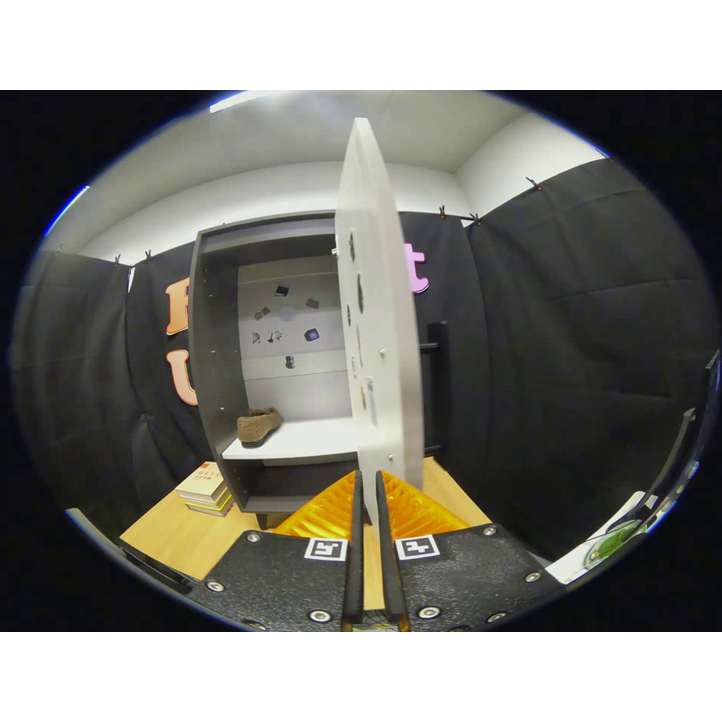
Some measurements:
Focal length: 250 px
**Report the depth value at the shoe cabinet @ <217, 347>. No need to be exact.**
22 inches

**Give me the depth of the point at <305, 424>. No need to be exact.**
27 inches

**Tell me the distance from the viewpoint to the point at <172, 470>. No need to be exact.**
33 inches

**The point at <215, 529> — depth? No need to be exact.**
17 inches

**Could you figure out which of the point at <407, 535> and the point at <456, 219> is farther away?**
the point at <456, 219>

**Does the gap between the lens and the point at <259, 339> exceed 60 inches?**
no

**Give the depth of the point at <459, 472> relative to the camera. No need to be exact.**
39 inches

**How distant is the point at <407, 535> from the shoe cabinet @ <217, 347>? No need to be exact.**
25 inches

